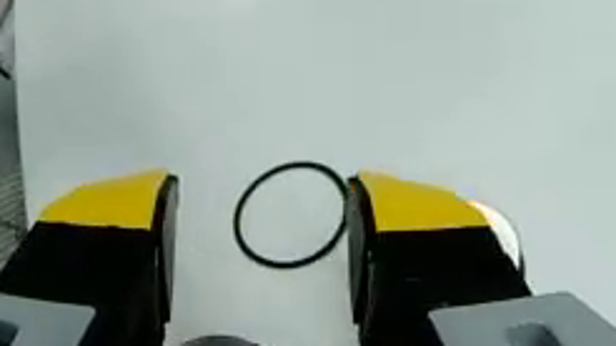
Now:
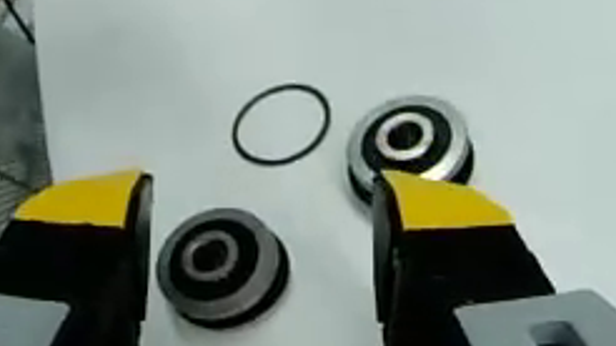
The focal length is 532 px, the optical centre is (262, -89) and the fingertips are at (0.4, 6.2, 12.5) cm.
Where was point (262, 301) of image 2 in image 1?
out of view
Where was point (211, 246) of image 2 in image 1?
out of view
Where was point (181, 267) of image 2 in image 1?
out of view
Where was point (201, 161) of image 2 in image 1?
[197, 258]
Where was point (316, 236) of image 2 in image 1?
out of view
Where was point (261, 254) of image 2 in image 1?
out of view
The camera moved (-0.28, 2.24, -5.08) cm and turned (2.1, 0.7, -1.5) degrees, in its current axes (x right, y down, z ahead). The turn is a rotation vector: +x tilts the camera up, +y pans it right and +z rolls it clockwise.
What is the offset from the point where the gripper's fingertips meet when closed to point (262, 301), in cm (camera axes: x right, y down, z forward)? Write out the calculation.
In image 1: out of view, so can't triangulate
Estimated depth ≈ 13.1 cm
Right of the camera ≈ 0.0 cm
Down from the camera ≈ 11.9 cm
From the fingertips = (right, down, depth) - fingertips = (0.0, 11.9, 13.1) - (0.4, 6.2, 12.5) = (-0.4, 5.7, 0.6) cm
Between the fingers? no
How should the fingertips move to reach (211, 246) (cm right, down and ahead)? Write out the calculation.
In image 1: out of view, so can't triangulate
Estimated depth ≈ 14.6 cm
Right of the camera ≈ -1.6 cm
Down from the camera ≈ 10.8 cm
From the fingertips = (right, down, depth) - fingertips = (-1.6, 10.8, 14.6) - (0.4, 6.2, 12.5) = (-2.0, 4.6, 2.1) cm
Between the fingers? no
